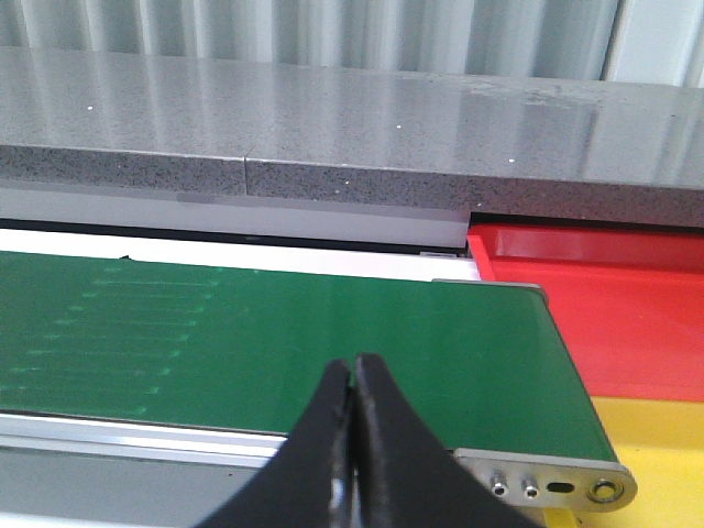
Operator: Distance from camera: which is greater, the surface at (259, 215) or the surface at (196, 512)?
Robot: surface at (259, 215)
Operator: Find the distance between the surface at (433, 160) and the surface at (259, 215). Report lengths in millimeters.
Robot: 187
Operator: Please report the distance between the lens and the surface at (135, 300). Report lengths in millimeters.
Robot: 339
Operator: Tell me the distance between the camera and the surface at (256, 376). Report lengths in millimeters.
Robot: 282
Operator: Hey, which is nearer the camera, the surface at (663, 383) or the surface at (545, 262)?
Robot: surface at (663, 383)
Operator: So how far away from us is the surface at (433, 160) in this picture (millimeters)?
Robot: 538
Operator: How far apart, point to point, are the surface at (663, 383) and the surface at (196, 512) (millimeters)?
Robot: 324
